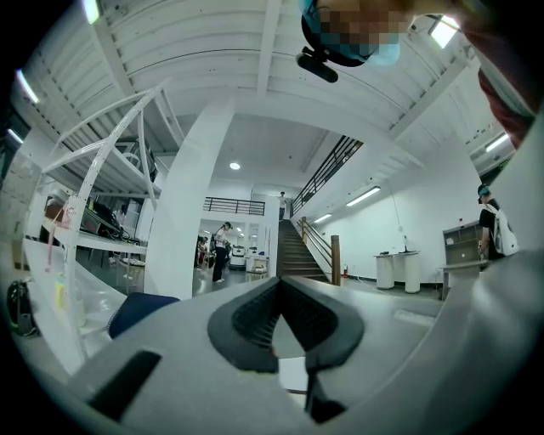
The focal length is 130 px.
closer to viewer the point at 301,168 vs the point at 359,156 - the point at 359,156
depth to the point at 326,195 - 3.5 m
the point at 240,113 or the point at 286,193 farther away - the point at 286,193
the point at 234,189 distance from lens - 6.7 m
